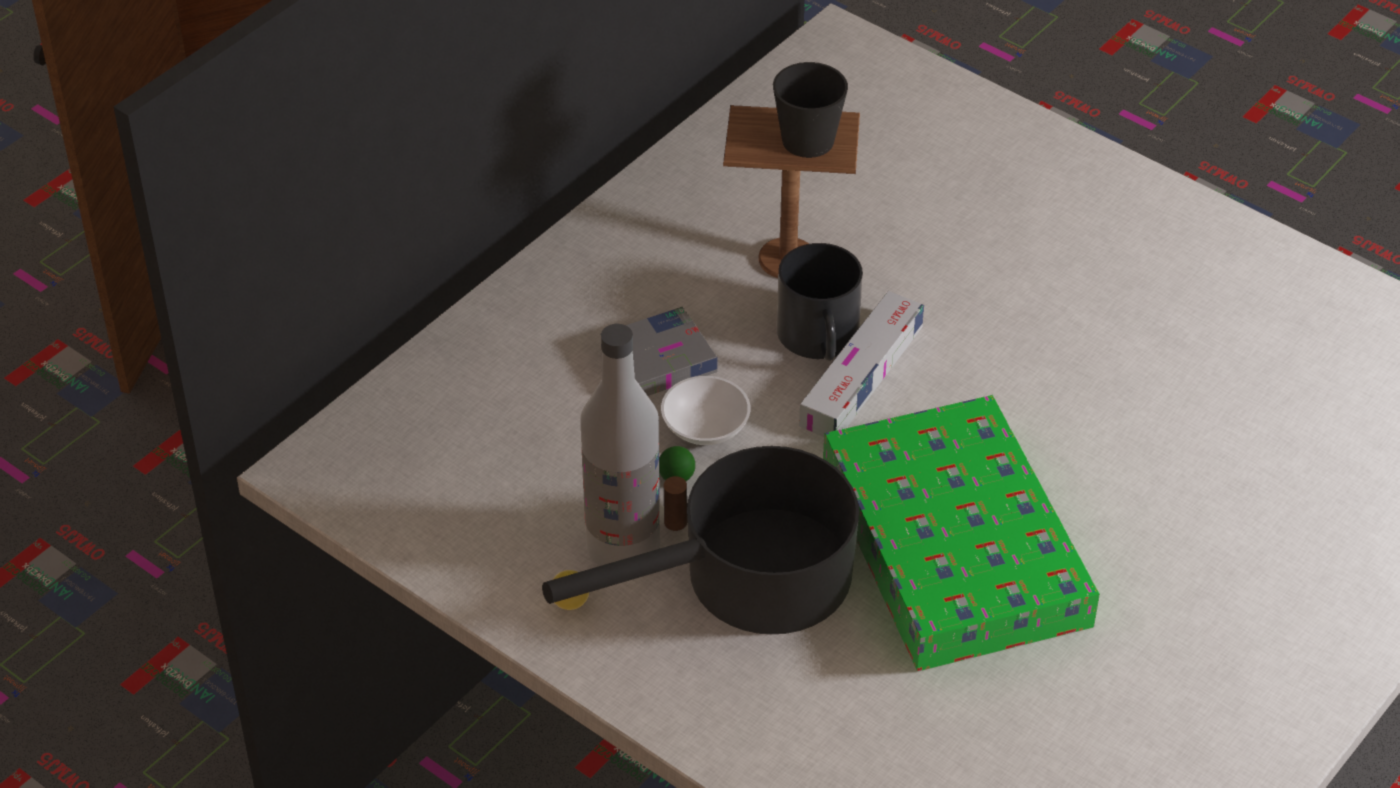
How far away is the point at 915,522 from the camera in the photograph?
2632 millimetres

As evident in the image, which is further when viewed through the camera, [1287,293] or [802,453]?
[1287,293]

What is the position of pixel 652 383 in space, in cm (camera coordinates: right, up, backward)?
(-5.1, 1.1, -281.6)

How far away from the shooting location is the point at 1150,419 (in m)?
2.806

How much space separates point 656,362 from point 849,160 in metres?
0.300

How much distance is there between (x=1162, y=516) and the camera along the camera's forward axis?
271.0 centimetres

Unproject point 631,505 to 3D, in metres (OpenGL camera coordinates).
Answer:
(-0.068, -0.110, -2.587)

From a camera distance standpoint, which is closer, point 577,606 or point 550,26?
point 577,606

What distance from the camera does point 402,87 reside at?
8.996 feet

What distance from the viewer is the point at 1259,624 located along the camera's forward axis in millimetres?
2612

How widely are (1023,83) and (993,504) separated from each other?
1859mm

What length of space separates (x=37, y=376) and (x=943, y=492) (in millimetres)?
1757

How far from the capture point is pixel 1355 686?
2559mm

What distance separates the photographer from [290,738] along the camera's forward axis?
3184mm

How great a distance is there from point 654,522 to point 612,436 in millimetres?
148

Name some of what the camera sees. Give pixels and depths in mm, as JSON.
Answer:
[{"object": "bowl", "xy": [705, 409], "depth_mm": 2809}, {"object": "box", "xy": [861, 365], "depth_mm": 2811}]

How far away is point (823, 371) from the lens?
2854mm

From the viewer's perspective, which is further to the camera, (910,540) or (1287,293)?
(1287,293)
